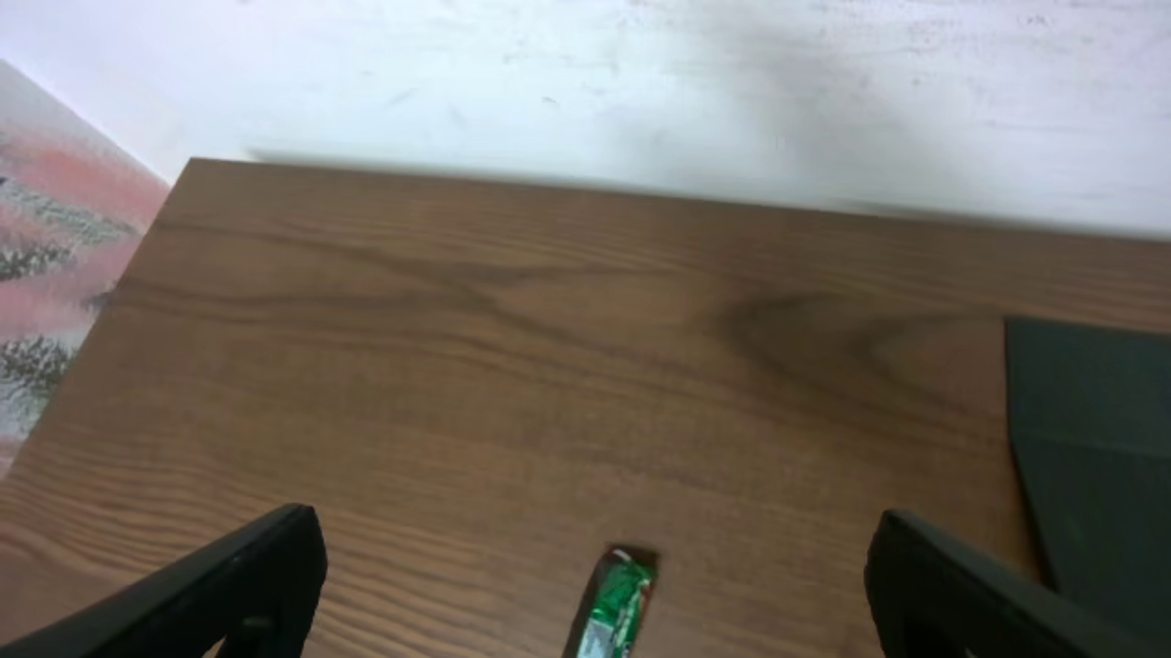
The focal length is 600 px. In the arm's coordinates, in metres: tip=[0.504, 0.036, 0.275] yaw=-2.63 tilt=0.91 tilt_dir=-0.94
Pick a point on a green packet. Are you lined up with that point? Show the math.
Green packet: at (612, 611)
Spot straight below the gripper: (657, 592)
Offset right in the picture: about -0.024 m
Offset up in the picture: about -0.010 m
Picture right, in the arm's axes = (cos(yaw), sin(yaw)) = (cos(-2.63), sin(-2.63)) = (-0.872, -0.490)
Picture up, in the arm's axes = (-sin(yaw), cos(yaw)) = (0.490, -0.872)
Move = offset right * picture right + offset up * picture up = -0.024 * (-0.872, -0.490) + (-0.010) * (0.490, -0.872) = (0.016, 0.020) m
New position = tip + move = (0.504, 0.036) + (0.016, 0.020) = (0.520, 0.056) m
Length of the move = sqrt(0.016^2 + 0.020^2) = 0.026 m
Lined up (within 0.02 m)? 0.026 >= 0.02, so no
